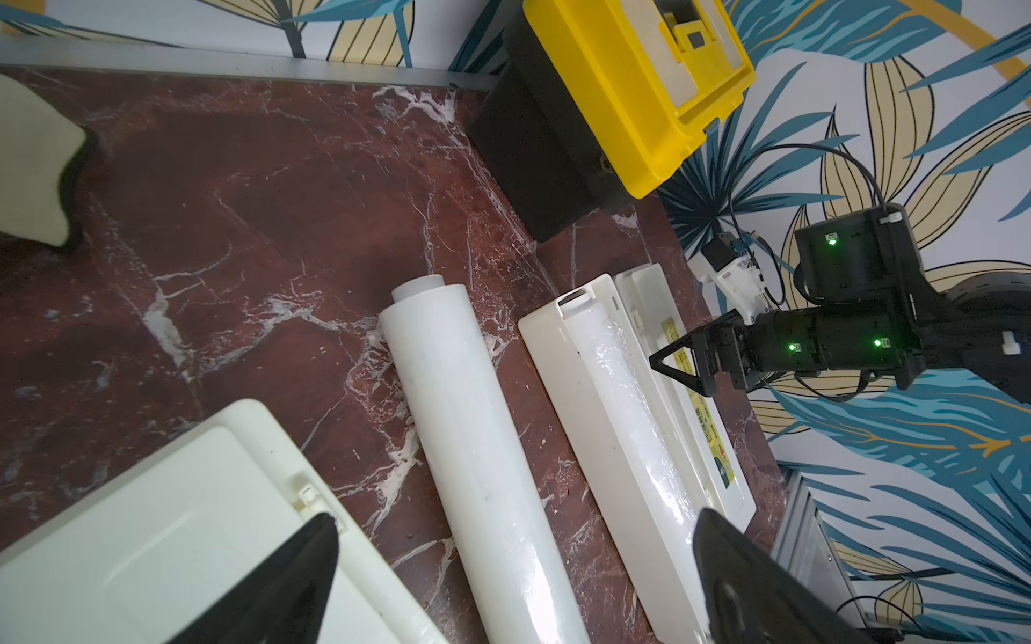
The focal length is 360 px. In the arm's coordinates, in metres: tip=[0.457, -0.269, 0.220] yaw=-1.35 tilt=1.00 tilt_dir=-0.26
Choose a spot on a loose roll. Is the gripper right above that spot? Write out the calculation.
Loose roll: pixel (490, 458)
Where the gripper would land: (343, 493)
Gap right in the image ≈ 0.077 m
Gap up in the image ≈ 0.021 m
Image right, in the arm's axes = (cos(yaw), sin(yaw)) = (cos(-1.35), sin(-1.35)) = (0.219, -0.976)
Image up, in the arm's axes = (-sin(yaw), cos(yaw)) = (0.976, 0.219)
Move = gap right × image right + gap up × image up = 0.077 × (0.219, -0.976) + 0.021 × (0.976, 0.219) = (0.037, -0.071) m
Target = tip + move = (0.457, -0.269) + (0.037, -0.071) = (0.494, -0.340) m
Distance to move = √(0.037² + (-0.071)²) = 0.080 m
Lined up (within 0.02 m)? 0.080 ≥ 0.02, so no
